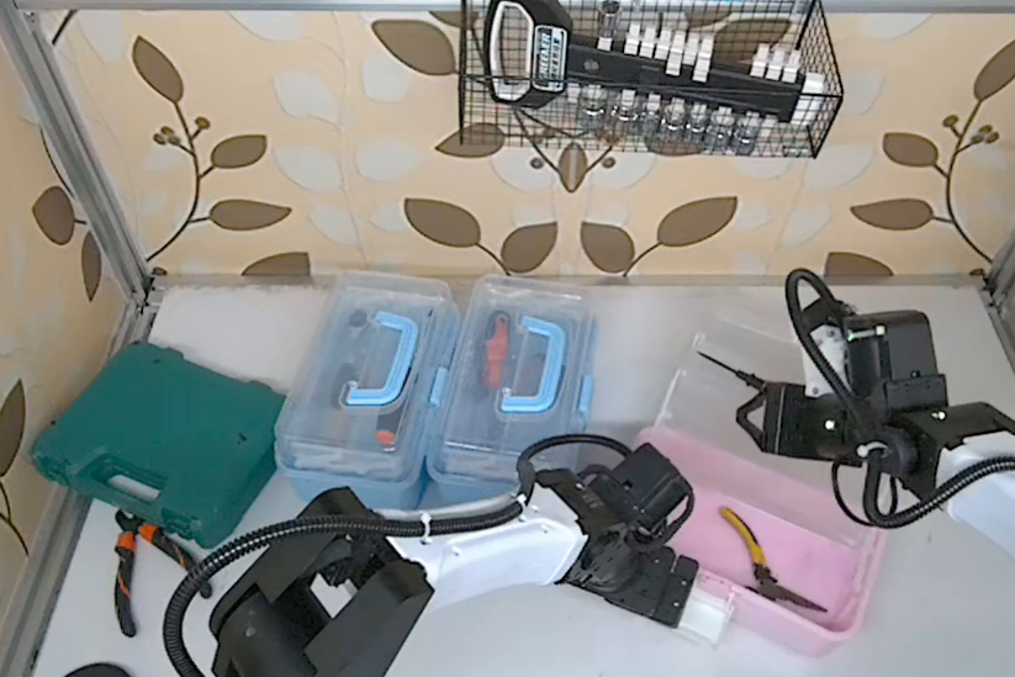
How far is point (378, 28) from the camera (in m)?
0.98
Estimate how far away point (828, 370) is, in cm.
69.8
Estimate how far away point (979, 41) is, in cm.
98.6
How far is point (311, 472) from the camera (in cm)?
96.2
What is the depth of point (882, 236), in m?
1.20
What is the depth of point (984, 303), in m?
1.22
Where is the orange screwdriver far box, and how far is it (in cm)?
(495, 349), 105.8 cm
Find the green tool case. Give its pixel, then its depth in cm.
(189, 444), 100.4 cm
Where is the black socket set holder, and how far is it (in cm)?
(533, 59), 88.0 cm
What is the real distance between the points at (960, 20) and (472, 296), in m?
0.60
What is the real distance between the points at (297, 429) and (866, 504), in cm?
57.1
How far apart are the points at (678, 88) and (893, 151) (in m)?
0.39
